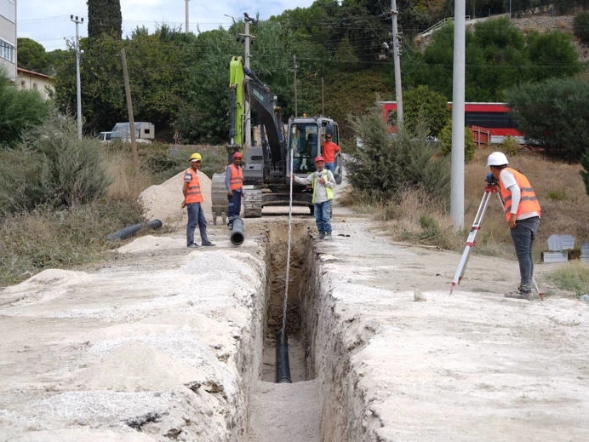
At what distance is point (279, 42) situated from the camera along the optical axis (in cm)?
5169

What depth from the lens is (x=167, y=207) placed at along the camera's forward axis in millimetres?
23165

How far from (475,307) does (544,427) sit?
13.2ft

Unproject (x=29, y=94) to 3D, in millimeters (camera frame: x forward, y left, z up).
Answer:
(35964, 12221, 5846)

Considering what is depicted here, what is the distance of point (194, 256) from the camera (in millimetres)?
12144

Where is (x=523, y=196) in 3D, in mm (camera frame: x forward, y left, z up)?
(9018, -2655, 286)

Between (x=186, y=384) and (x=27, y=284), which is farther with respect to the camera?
(x=27, y=284)

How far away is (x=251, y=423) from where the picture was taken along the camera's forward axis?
7853 mm

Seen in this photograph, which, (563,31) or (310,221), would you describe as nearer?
(310,221)

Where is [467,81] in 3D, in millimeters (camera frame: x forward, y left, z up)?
(56223, -12496, 10071)

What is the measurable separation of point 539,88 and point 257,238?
27.5 metres

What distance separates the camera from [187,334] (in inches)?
258

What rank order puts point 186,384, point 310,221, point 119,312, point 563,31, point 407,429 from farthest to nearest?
point 563,31
point 310,221
point 119,312
point 186,384
point 407,429

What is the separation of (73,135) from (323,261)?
9.22 metres

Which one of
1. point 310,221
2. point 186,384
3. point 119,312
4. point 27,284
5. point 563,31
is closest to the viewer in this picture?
point 186,384

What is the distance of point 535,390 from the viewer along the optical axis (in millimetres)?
5028

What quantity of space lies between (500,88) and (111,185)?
40.4 meters

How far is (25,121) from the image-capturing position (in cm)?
3484

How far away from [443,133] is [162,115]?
2446 centimetres

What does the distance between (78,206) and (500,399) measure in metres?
14.6

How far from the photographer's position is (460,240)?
51.8ft

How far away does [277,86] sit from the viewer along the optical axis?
1982 inches

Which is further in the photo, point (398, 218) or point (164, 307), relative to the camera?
point (398, 218)
